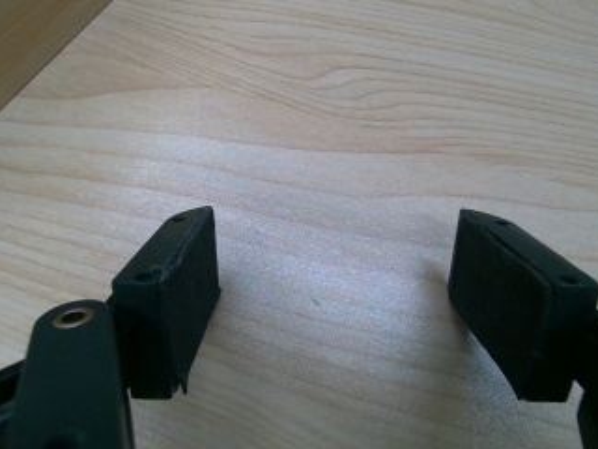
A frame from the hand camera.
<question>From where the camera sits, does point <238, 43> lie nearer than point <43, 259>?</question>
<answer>Nope</answer>
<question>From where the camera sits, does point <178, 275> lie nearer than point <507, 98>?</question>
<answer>Yep</answer>
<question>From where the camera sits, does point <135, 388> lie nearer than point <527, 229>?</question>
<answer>Yep</answer>
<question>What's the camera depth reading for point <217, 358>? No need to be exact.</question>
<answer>10 cm</answer>
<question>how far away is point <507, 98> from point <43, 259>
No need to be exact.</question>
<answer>16 cm</answer>
